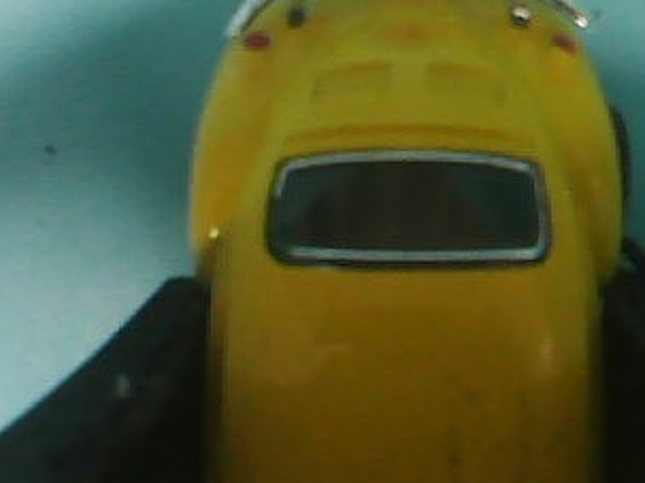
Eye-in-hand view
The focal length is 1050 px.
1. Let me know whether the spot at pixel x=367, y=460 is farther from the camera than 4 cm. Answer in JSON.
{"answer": true}
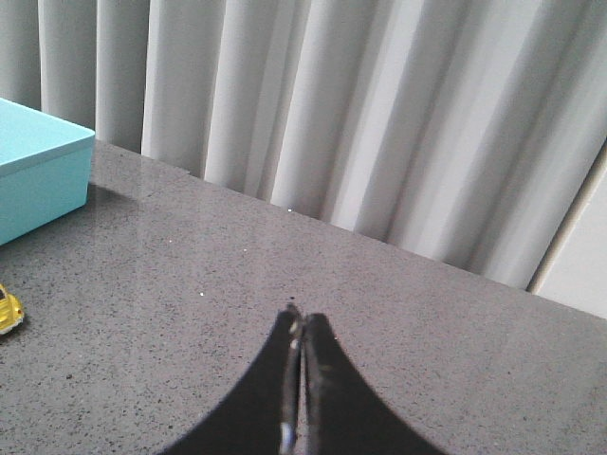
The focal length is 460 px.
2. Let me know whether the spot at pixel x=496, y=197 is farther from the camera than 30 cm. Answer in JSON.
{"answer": true}
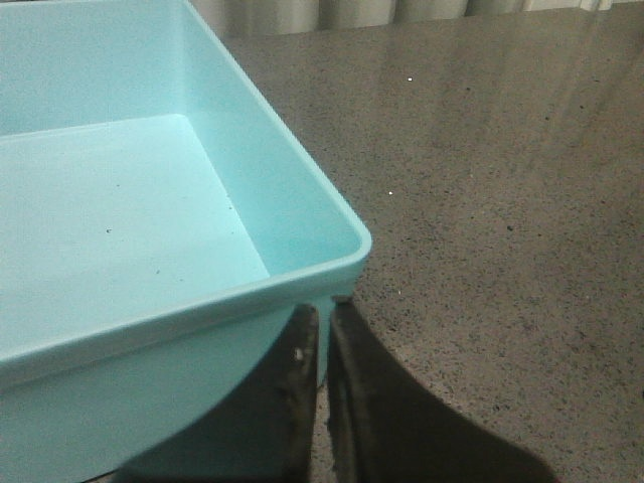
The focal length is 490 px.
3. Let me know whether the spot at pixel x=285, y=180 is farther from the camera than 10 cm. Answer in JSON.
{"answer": true}
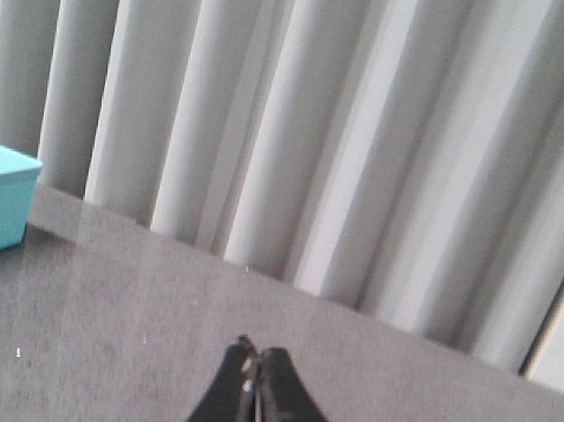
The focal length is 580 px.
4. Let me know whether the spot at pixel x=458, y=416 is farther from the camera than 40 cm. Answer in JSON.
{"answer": true}
